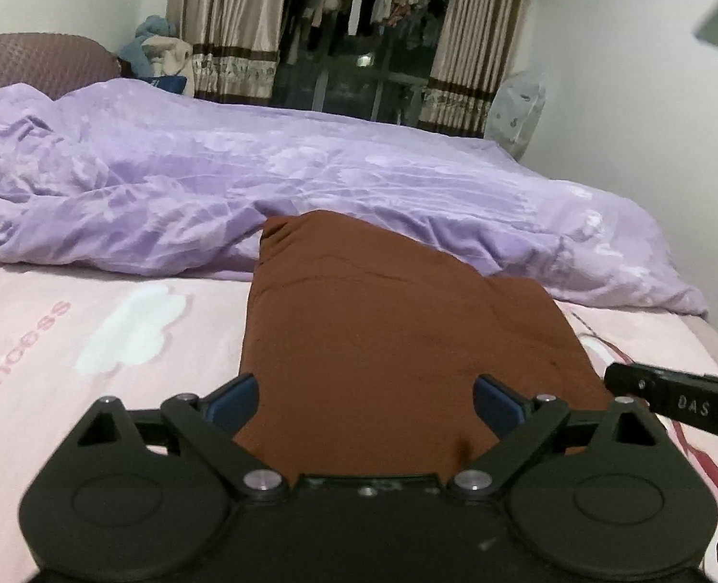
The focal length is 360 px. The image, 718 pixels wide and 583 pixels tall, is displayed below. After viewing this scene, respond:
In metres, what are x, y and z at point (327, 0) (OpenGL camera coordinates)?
(-0.277, 2.355, -2.177)

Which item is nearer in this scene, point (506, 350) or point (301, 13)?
point (506, 350)

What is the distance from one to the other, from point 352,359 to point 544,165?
2341 millimetres

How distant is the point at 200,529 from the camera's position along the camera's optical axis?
0.044 m

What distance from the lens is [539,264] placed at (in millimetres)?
495

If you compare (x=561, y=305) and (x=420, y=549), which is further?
(x=561, y=305)

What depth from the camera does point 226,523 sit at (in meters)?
0.047

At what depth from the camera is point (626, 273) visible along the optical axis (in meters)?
0.517

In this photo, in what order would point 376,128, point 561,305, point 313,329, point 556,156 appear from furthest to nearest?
point 556,156
point 376,128
point 561,305
point 313,329

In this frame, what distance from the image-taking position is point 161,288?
1.210ft

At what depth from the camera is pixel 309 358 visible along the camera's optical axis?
205mm

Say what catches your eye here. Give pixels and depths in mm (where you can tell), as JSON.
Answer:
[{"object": "brown garment", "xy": [400, 342], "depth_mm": 220}, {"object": "mauve headboard", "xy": [40, 59]}, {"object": "pink printed bed sheet", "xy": [73, 352], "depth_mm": 264}]

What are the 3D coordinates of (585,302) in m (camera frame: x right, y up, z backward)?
(0.372, -0.018, -0.504)

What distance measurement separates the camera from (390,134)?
1402mm

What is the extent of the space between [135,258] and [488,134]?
8.068 feet

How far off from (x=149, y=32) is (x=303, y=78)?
152.5 centimetres

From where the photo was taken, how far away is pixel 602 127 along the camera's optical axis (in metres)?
1.477

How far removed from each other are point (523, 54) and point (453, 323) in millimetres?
2808
